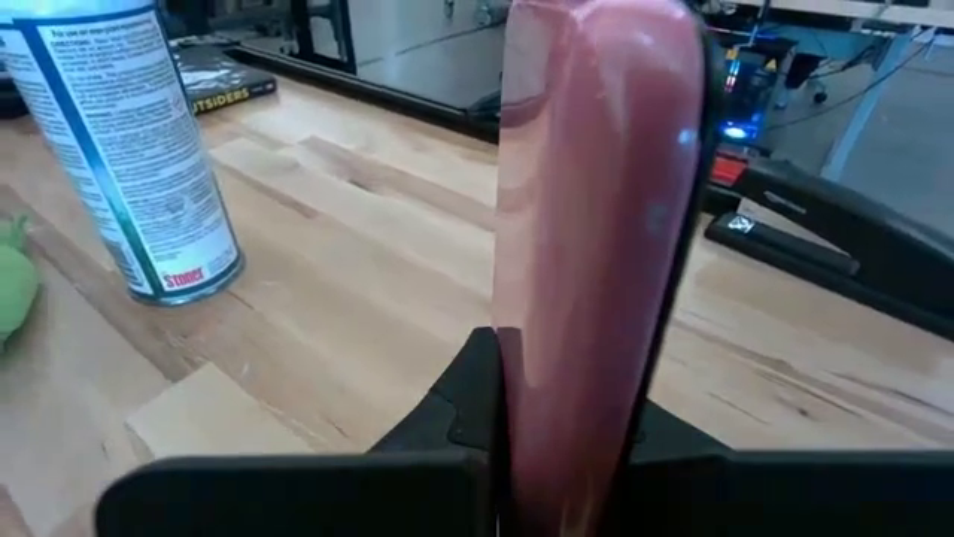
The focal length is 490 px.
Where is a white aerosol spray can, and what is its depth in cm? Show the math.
Location: (84, 49)
Edges: (62, 162), (193, 116)
Span in pixels = √((193 − 62)² + (162 − 116)²) = 139 px
Real span ≈ 6.4 cm
Distance = focal length × real span ÷ span in pixels = 490 × 6.4 ÷ 139 = 22.6 cm
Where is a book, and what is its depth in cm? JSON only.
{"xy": [224, 82], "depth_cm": 56.1}
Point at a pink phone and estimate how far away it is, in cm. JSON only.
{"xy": [611, 88], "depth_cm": 4.5}
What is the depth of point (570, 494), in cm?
5.8
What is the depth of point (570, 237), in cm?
5.0
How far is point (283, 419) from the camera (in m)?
0.228
